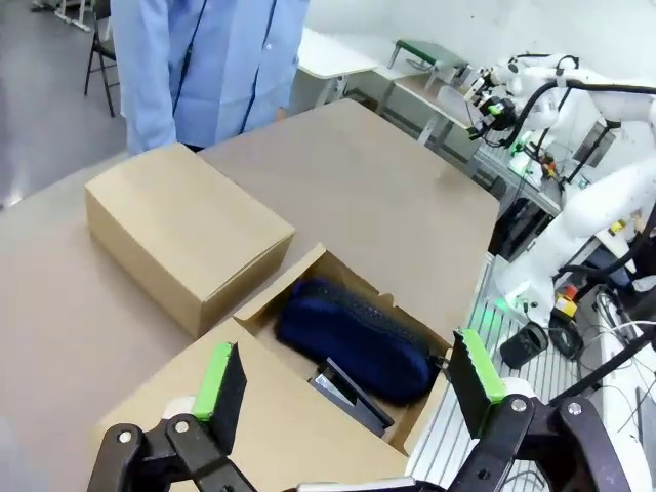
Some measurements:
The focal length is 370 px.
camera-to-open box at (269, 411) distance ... 13 inches.
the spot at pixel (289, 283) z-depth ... 18 inches.
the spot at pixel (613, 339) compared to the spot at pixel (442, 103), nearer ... The spot at pixel (613, 339).
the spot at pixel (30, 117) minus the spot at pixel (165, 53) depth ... 43 inches.
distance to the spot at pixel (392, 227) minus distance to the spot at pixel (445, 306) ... 4 inches.
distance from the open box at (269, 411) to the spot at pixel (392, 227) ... 20 inches.
